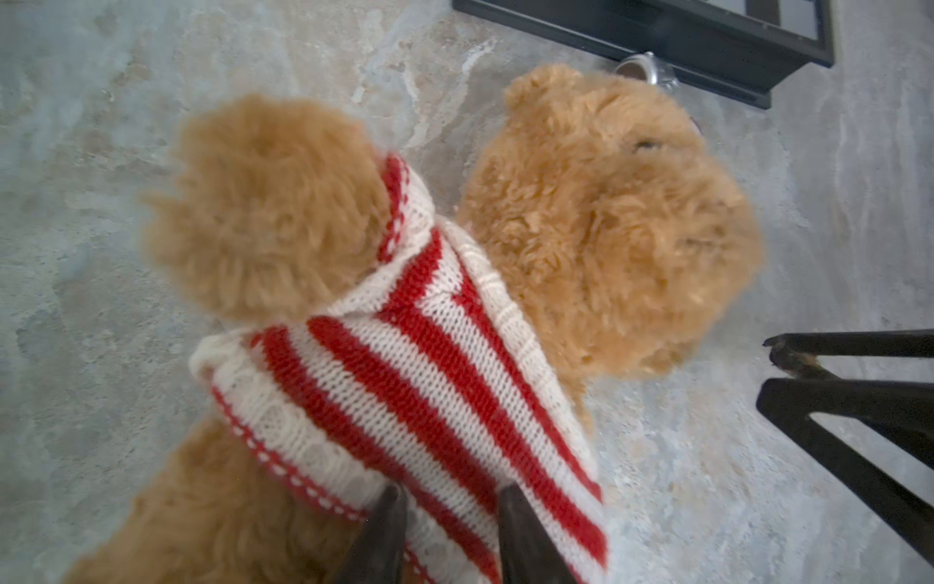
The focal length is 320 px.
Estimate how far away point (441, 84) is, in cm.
19.8
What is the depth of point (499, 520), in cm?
8.6
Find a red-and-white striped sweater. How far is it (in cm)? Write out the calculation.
Location: (410, 388)
Opposite edges: (335, 512), (534, 335)
Apparent size = sqrt((534 - 335)**2 + (512 - 335)**2) = 266 px
Physical size ~ 7.1 cm
Depth = focal length * physical size / apparent size = 320 * 7.1 / 266 = 8.5 cm
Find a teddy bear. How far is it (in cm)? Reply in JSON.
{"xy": [601, 236], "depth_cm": 11.8}
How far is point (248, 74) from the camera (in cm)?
17.7
